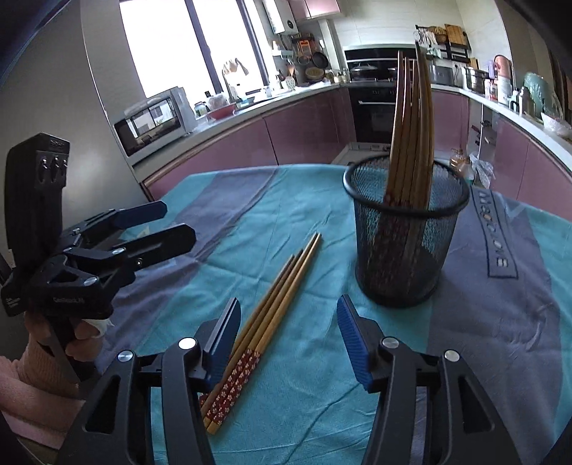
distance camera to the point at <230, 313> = 4.0in.
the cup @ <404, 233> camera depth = 4.5in.
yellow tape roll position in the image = Not in this picture.
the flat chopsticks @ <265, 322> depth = 7.1in.
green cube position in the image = No green cube in view.
